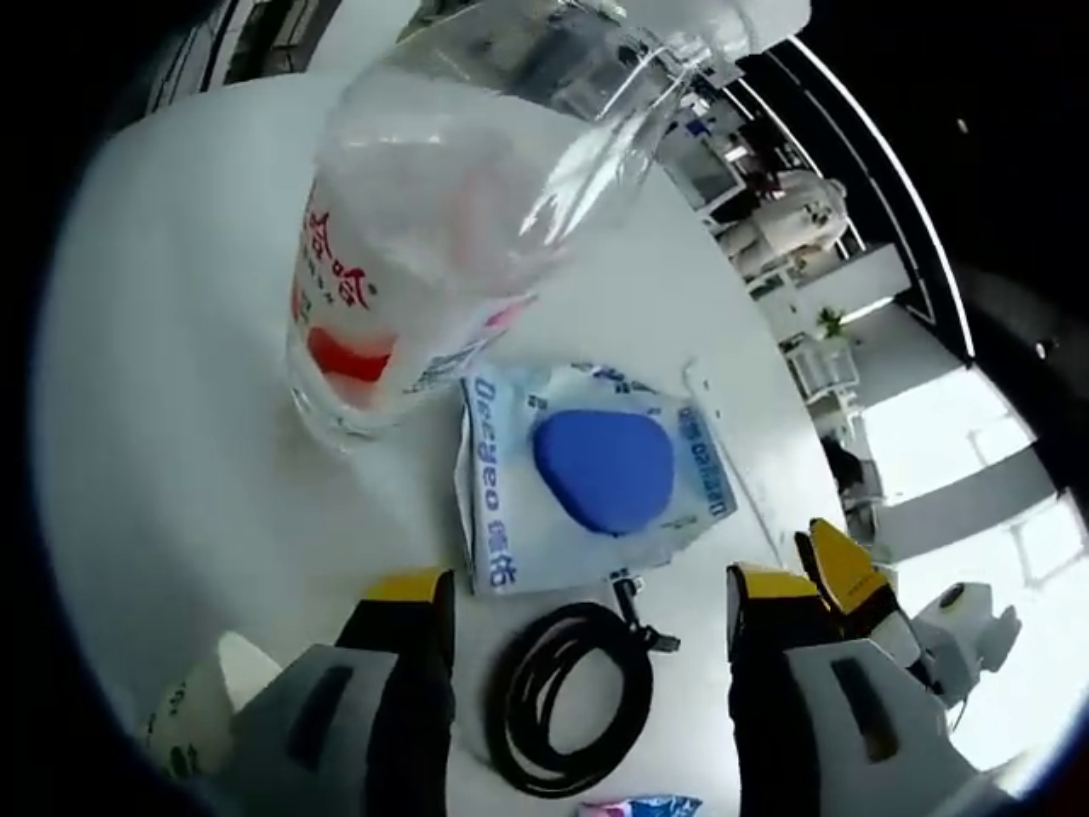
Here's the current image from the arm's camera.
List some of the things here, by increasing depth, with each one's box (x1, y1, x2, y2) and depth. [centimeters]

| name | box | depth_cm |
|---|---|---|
| tissue packet | [454, 363, 737, 594] | 15.5 |
| blue rounded object | [533, 410, 674, 536] | 20.2 |
| green potted plant | [817, 306, 846, 339] | 266.1 |

